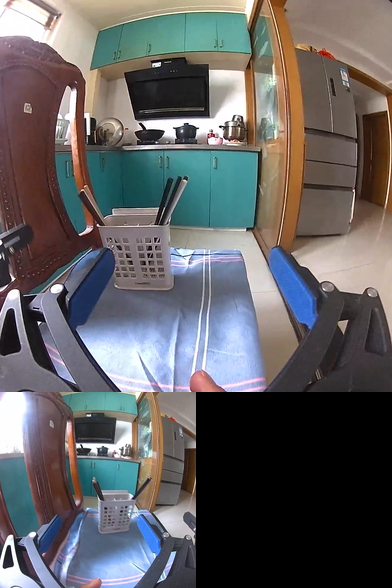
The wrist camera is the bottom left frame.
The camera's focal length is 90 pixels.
Q1. distance camera the point at column 158, row 498
A1. Approximately 1561 millimeters

Q2. distance camera the point at column 143, row 507
A2. Approximately 1310 millimeters

Q3. distance camera the white perforated utensil holder at pixel column 115, row 515
A3. Approximately 344 millimeters

Q4. distance camera the point at column 79, row 426
A4. Approximately 1634 millimeters

Q5. distance camera the blue striped cloth at pixel column 110, row 550
A5. Approximately 277 millimeters

